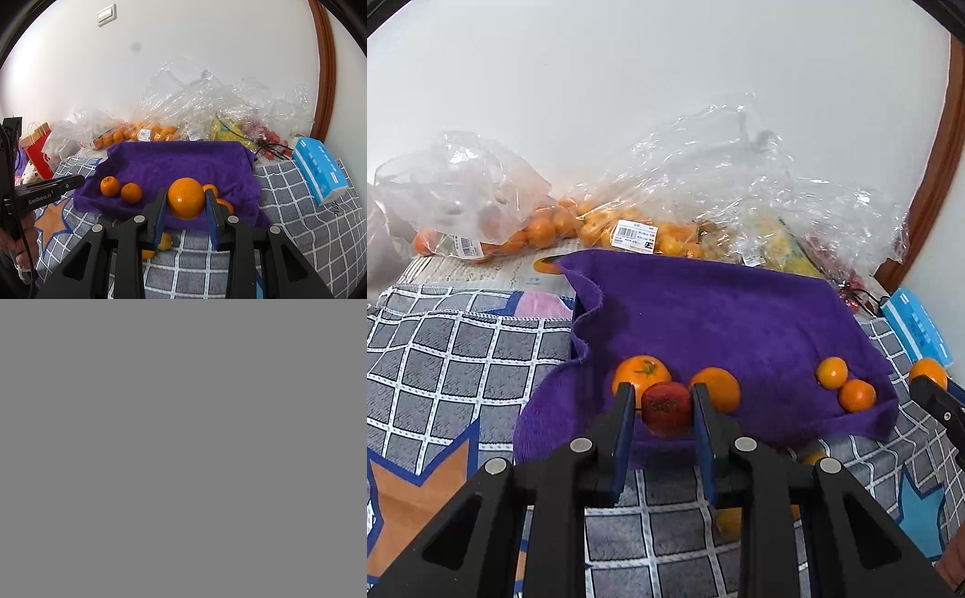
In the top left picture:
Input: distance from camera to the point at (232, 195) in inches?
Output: roughly 9.4 inches
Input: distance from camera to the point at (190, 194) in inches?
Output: roughly 4.1 inches
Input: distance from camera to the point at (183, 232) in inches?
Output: roughly 7.7 inches
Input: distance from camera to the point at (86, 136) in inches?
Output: roughly 13.0 inches
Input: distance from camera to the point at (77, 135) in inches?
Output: roughly 12.6 inches
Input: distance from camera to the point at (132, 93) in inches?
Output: roughly 17.4 inches
